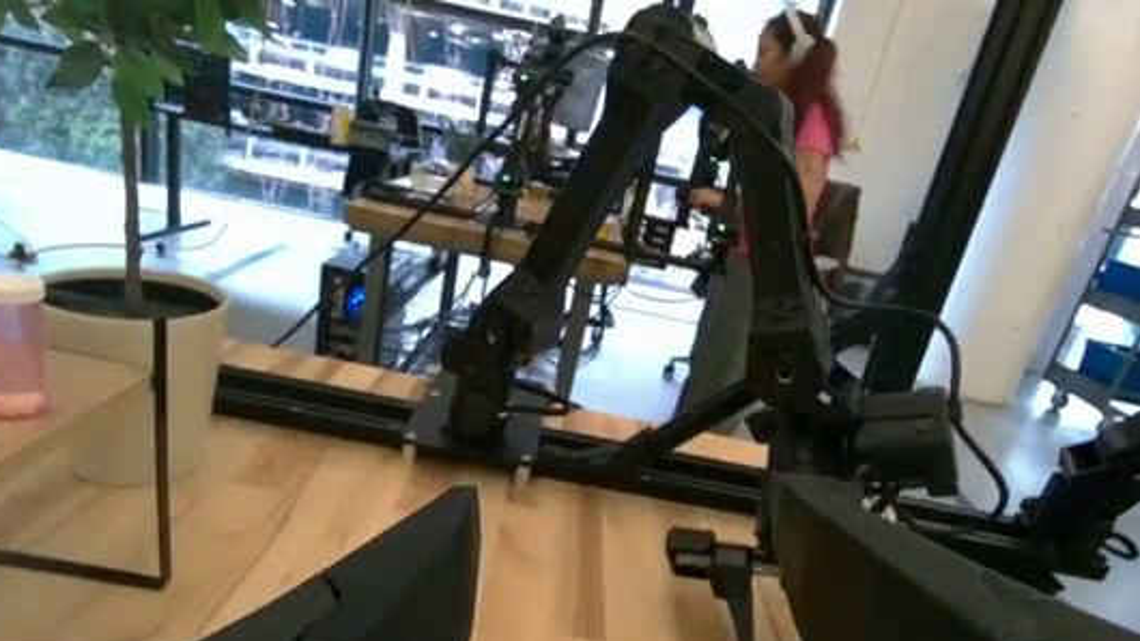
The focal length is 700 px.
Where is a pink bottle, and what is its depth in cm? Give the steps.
Location: (7, 293)
Opposite edges: (3, 275), (9, 419)
Span in the image = √((9 − 3)² + (419 − 275)²) = 144 px
Physical span ≈ 6.4 cm
Depth = focal length × physical span ÷ span in the image = 700 × 6.4 ÷ 144 = 31.1 cm
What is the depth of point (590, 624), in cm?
48.5
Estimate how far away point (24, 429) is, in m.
0.303
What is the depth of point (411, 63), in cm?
371.6
